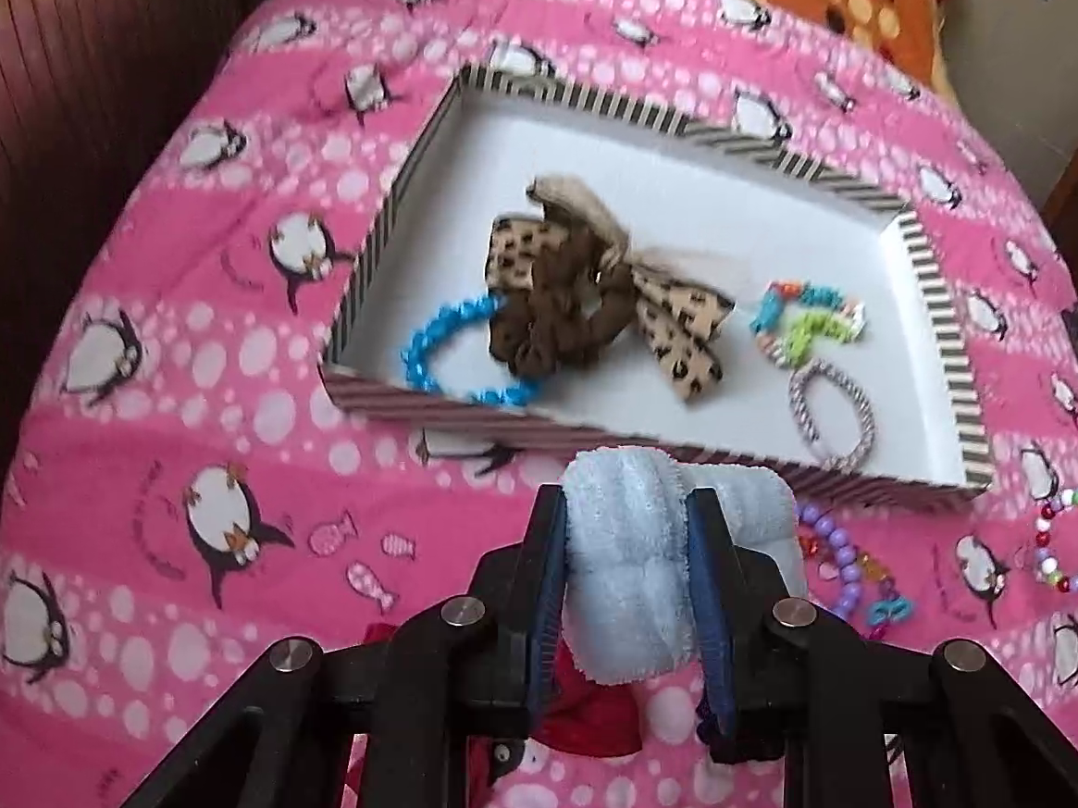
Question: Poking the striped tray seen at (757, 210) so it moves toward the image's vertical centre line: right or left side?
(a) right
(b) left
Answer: (a) right

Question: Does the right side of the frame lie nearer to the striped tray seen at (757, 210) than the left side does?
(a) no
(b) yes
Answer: (b) yes

